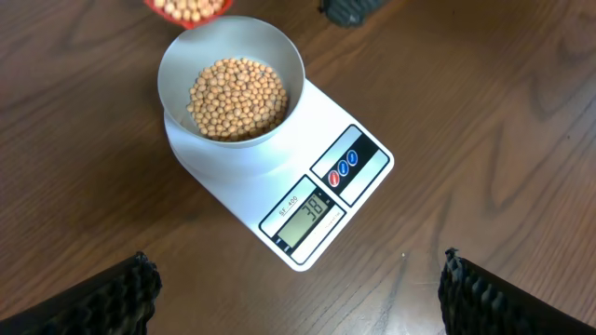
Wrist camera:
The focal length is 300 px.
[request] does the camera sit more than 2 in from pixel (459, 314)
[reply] yep
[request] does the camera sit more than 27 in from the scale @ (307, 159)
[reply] nope
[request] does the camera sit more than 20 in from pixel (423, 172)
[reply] nope
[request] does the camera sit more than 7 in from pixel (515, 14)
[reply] yep
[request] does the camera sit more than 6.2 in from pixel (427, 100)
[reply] yep
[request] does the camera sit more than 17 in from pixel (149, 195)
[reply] nope
